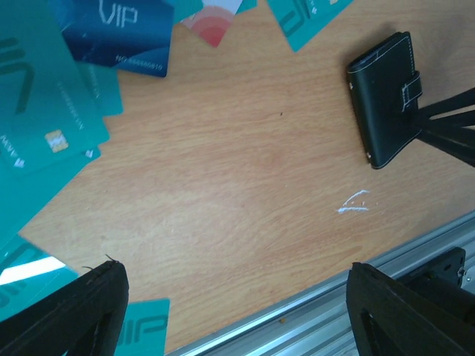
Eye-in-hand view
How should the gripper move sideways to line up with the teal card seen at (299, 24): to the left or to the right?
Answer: right
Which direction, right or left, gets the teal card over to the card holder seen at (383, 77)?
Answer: right
